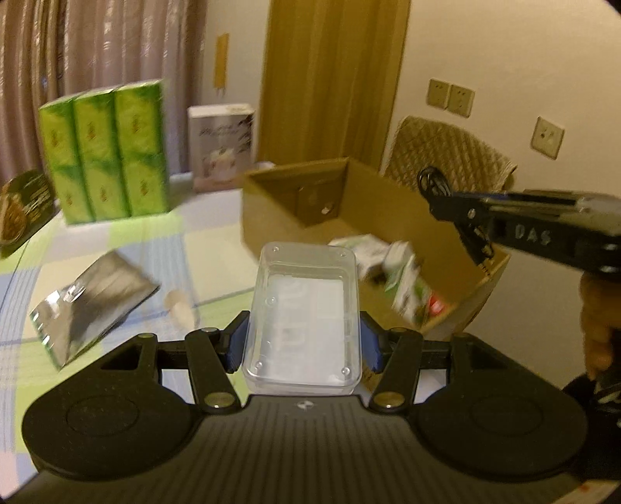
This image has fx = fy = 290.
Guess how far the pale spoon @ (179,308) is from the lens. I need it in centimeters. ~33.9cm.
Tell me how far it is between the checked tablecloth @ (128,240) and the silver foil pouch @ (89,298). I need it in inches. ~7.8in.
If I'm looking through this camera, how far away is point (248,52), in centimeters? ~69.2cm.
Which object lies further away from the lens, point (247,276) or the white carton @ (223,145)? The white carton @ (223,145).
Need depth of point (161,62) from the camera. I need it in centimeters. ~104.4cm.
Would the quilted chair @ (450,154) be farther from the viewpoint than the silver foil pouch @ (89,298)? Yes.
